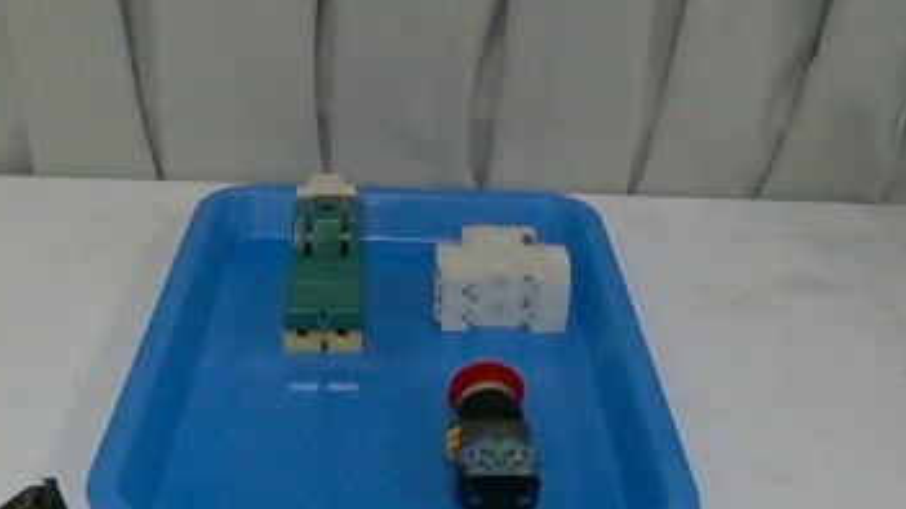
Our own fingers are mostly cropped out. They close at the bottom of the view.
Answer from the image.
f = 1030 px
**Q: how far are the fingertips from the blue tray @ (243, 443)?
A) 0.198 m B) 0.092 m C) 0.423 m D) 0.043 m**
C) 0.423 m

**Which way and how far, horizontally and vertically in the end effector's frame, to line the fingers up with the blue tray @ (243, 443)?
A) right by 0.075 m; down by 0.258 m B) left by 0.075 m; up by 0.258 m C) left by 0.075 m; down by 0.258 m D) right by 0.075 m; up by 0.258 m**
C) left by 0.075 m; down by 0.258 m

